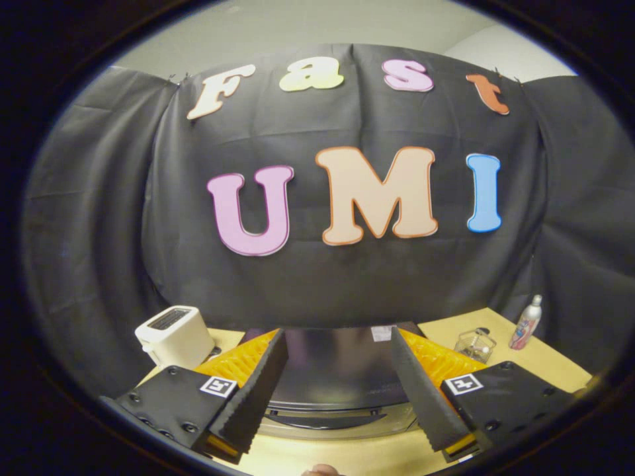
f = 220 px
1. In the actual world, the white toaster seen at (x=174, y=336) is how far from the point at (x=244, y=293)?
Approximately 30.8 centimetres.
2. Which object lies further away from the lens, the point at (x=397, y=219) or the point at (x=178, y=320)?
It's the point at (x=397, y=219).
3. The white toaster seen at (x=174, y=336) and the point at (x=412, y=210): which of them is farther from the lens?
It's the point at (x=412, y=210).
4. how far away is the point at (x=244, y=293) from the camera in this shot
Looks like 65.9 centimetres.
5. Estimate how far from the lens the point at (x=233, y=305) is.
Somewhere near 67.0 centimetres.
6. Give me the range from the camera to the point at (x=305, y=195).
Roughly 60.1 centimetres.
